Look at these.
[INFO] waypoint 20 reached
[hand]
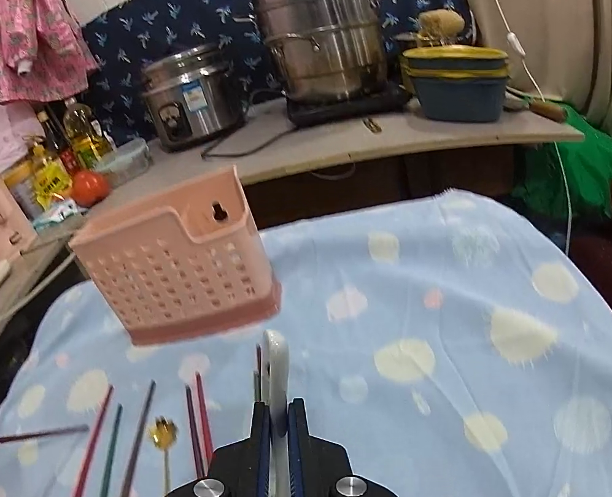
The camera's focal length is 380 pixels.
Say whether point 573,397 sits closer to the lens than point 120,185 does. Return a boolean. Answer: true
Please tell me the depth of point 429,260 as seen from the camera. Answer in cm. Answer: ~38.0 centimetres
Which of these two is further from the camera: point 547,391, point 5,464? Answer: point 5,464
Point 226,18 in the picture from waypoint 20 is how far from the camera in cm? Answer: ~99.7 centimetres
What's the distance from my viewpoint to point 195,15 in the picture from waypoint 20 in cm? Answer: ~98.2 centimetres
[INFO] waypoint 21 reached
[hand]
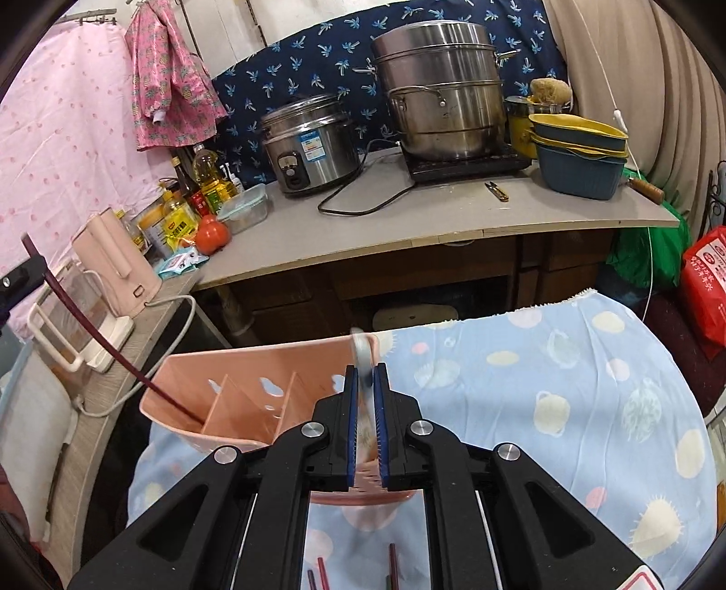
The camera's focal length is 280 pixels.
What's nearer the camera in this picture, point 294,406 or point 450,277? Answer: point 294,406
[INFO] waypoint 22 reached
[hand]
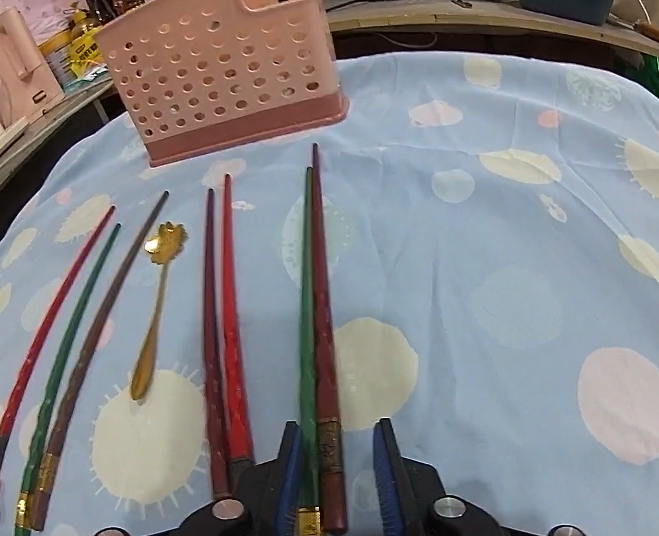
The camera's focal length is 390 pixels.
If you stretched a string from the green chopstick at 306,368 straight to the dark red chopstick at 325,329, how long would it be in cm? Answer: ~1.9 centimetres
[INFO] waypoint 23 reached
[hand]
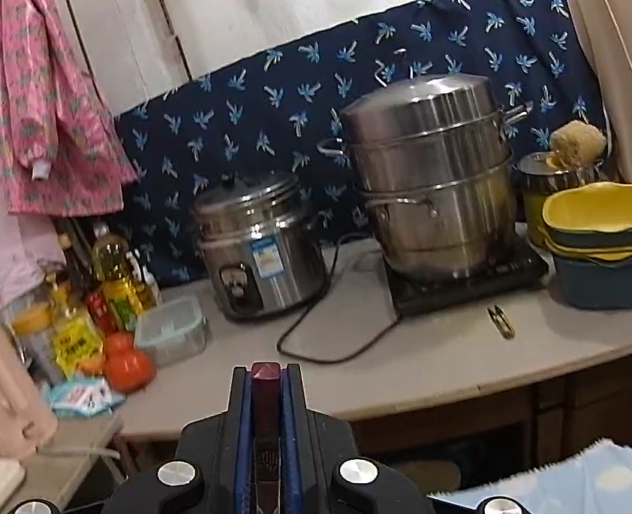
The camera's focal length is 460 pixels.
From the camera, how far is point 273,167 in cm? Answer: ~111.0 centimetres
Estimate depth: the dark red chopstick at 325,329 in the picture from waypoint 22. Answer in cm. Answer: ~15.8 centimetres
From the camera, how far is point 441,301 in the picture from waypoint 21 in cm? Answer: ~91.6 centimetres
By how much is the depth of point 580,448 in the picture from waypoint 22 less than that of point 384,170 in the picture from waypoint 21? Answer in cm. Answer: 61.3 centimetres
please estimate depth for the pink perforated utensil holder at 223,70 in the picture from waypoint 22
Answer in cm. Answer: ~26.8 centimetres
